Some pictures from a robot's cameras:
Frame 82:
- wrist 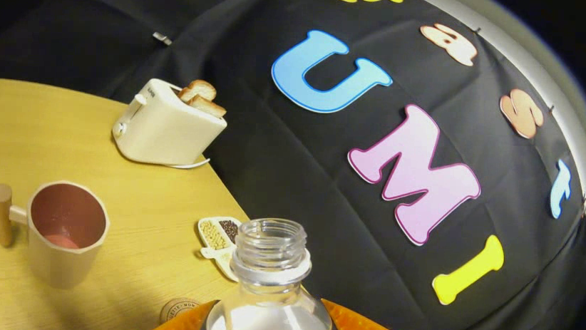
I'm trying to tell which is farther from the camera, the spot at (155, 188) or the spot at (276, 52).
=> spot at (276, 52)
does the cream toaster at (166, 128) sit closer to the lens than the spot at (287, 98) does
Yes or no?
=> yes
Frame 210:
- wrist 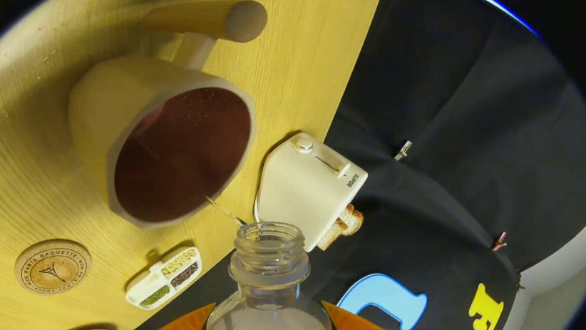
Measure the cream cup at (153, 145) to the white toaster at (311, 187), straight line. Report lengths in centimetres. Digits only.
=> 26.5
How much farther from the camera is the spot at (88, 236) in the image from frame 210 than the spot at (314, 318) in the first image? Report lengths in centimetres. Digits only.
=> 6.2
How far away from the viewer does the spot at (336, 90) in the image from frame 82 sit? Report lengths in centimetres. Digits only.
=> 65.3
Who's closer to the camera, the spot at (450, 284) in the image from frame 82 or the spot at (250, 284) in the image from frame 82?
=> spot at (250, 284) in the image from frame 82
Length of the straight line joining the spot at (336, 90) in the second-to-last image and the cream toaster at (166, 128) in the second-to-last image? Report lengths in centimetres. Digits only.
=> 47.8
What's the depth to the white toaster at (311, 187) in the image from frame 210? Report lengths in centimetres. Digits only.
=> 36.7
